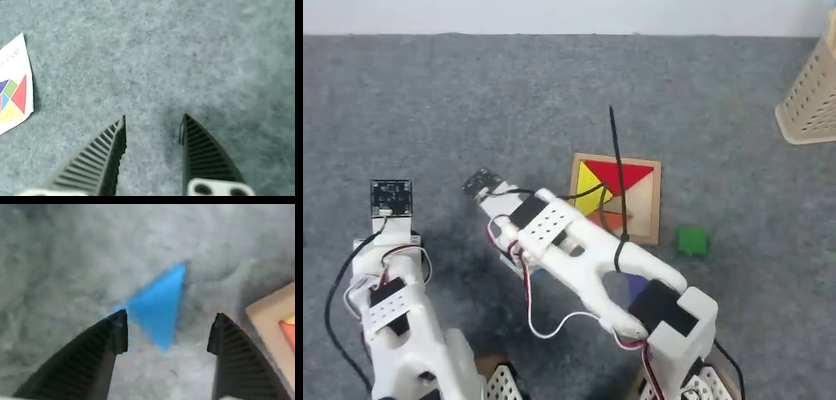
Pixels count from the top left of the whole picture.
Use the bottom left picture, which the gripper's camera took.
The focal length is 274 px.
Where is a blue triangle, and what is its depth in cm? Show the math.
Position in the image: (159, 306)
Edges: (141, 327), (185, 275)
Apparent size = √((185 - 141)² + (327 - 275)²) = 68 px
Physical size ≈ 3.7 cm
Distance from the camera = focal length · physical size / apparent size = 274 · 3.7 / 68 = 14.9 cm
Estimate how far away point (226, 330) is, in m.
0.11
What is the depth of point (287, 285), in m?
0.13
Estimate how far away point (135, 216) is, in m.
0.13
